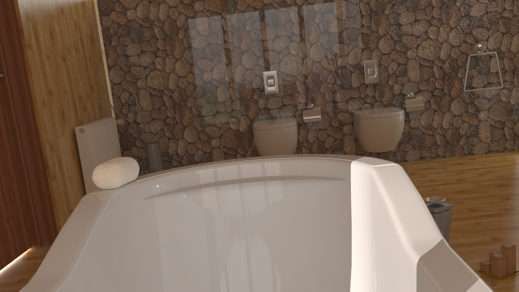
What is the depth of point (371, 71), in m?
4.639
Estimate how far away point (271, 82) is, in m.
4.695
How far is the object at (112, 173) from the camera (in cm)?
153.7
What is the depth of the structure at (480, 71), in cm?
454.1
